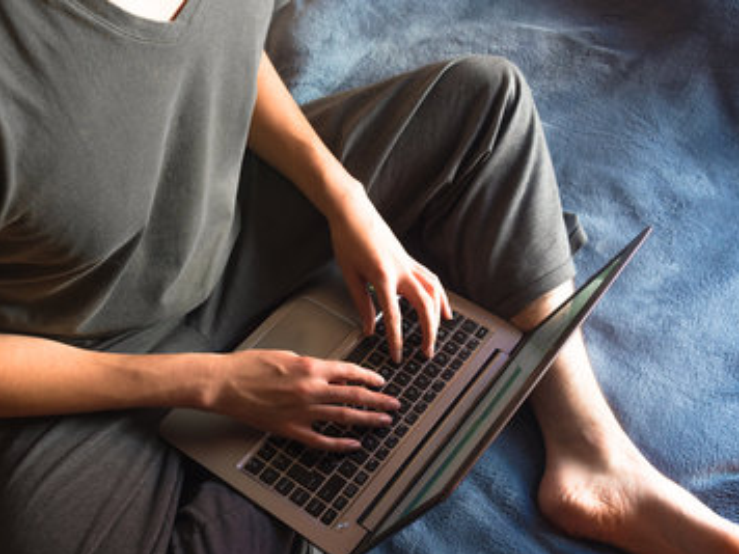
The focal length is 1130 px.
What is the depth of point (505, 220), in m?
0.963
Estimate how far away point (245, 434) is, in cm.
89.8
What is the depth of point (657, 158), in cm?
119.3
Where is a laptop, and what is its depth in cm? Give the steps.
Pixel: (416, 430)
Edges: (229, 484), (648, 231)
Apparent span = sqrt((648 - 229)**2 + (484 - 231)**2) = 489 px
Physical span ~ 38.5 cm
Depth = focal length * physical span / apparent span = 1130 * 38.5 / 489 = 89.0 cm
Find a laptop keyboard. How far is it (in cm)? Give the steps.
Pixel: (378, 442)
Edges: (285, 496), (472, 320)
Apparent span = sqrt((472 - 285)**2 + (496 - 320)**2) = 257 px
Physical span ~ 20.2 cm
Depth = focal length * physical span / apparent span = 1130 * 20.2 / 257 = 88.8 cm
